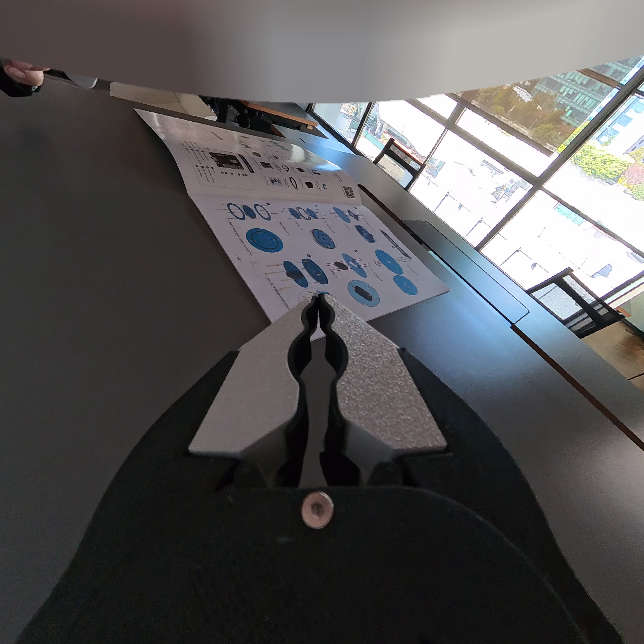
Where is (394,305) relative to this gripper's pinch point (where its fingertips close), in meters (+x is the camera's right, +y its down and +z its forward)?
(0.084, -0.005, 0.153)

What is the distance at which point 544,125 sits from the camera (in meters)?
2.568

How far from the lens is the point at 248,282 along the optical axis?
0.781 feet

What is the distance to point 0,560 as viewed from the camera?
98mm

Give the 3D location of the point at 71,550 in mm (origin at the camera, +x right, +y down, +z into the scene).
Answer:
(-98, 89, 106)

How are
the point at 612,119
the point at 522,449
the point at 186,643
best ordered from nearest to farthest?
the point at 186,643 < the point at 522,449 < the point at 612,119

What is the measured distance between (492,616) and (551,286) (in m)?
2.771

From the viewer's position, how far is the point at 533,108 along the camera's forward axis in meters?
2.595

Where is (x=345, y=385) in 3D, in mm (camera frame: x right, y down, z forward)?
(7, 19, 82)

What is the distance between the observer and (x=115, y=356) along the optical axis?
0.516 ft

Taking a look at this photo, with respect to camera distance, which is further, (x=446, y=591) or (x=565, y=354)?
(x=565, y=354)

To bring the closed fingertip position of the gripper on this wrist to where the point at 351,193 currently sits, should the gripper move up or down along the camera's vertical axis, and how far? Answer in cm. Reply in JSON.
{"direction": "up", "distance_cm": 20.2}

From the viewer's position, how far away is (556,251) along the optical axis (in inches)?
107.96

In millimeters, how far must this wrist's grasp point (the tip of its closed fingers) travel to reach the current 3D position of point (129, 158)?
290

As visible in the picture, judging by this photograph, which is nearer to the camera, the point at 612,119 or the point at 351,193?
the point at 351,193

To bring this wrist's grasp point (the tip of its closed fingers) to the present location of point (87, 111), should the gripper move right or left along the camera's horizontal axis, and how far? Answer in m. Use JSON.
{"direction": "left", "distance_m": 0.269}

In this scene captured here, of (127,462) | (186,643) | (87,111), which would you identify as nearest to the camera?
(186,643)

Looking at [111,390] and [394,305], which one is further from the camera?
[394,305]

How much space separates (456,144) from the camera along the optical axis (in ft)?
10.272

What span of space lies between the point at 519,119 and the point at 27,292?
3862 millimetres

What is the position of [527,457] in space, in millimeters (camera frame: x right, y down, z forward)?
(179, 117, 235)

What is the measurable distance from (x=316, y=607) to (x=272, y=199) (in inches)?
14.92

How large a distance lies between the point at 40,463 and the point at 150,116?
1.398ft

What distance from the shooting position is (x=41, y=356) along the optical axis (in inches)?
5.63

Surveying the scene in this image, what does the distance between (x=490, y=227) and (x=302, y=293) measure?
11.832ft

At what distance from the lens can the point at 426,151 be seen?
339.6cm

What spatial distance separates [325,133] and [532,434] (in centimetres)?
516.3
